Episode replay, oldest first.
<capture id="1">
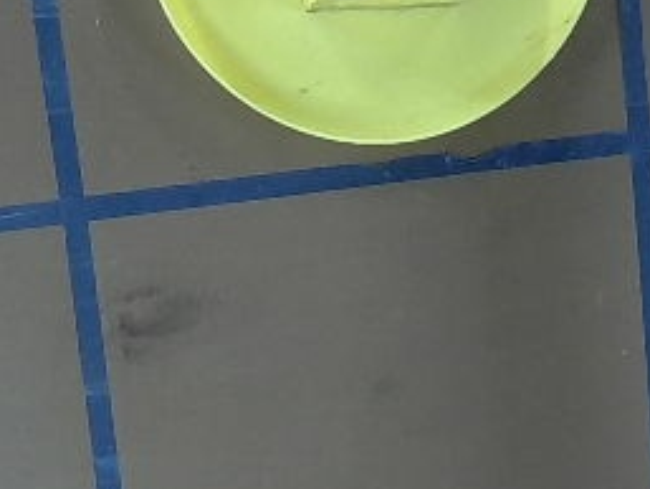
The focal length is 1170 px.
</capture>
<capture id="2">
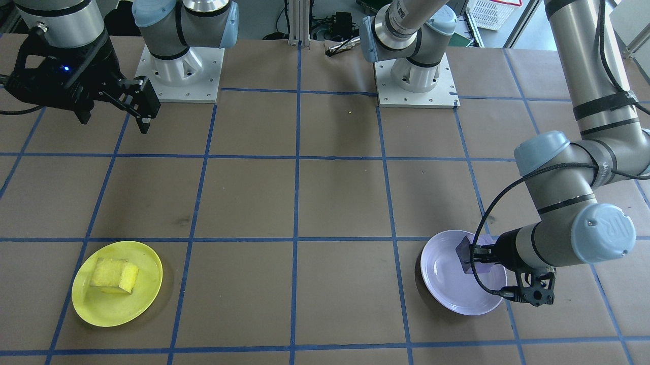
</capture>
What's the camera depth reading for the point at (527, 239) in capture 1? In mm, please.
496

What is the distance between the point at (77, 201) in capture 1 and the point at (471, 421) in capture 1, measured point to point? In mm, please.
188

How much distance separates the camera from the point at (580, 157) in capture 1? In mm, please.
497

